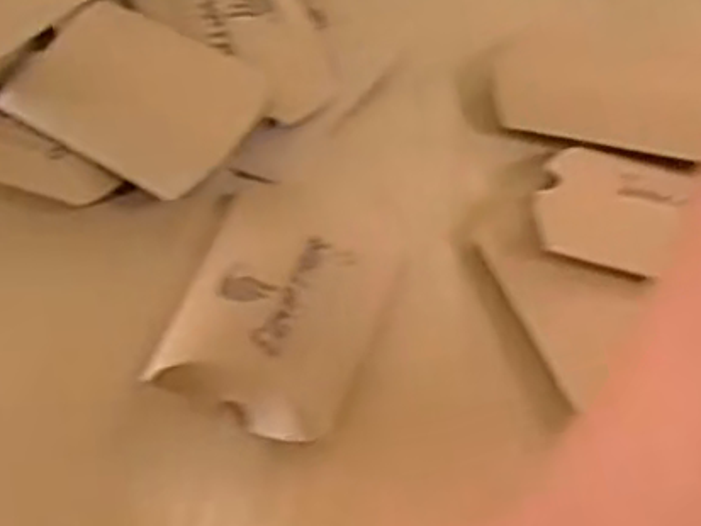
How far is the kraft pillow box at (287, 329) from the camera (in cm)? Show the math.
Edge pixels: (361, 199), (250, 432)
Real size: about 7.9 cm
Size in pixels = sqrt((361 - 250)^2 + (432 - 199)^2) = 258 px
Focal length: about 1050 px
Depth = focal length * real size / size in pixels = 1050 * 7.9 / 258 = 32.2 cm
